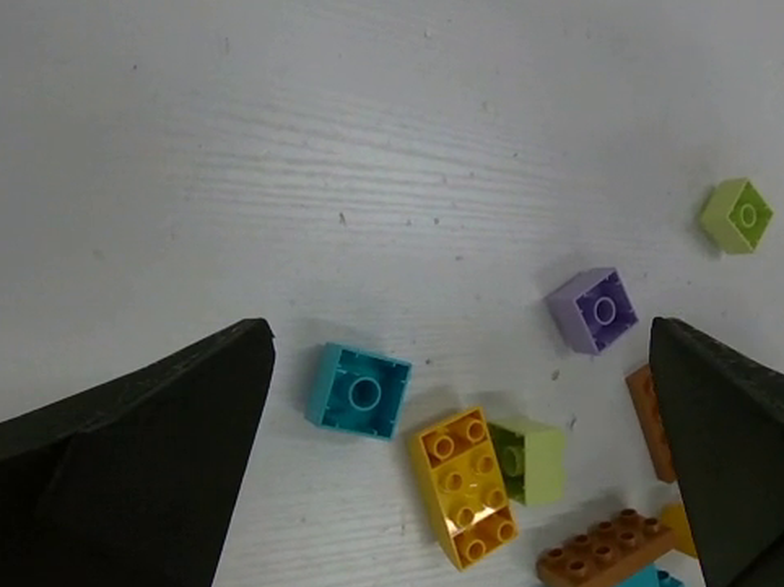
Q1. Moving a pointer leftward across the image, is the pale green block @ 526,459 reached after the teal brick @ 358,391?
(a) no
(b) yes
A1. (a) no

Q2. For the slowest grab of the pale green block @ 526,459, should the gripper parked at the left or right edge of the picture be used?
(a) right
(b) left
A2. (b) left

Q3. With x increasing rightward in the image, would sorting the list [the yellow-orange brick @ 466,486, the square purple brick @ 591,309] by descending x leave it unchanged?
(a) no
(b) yes
A3. (a) no

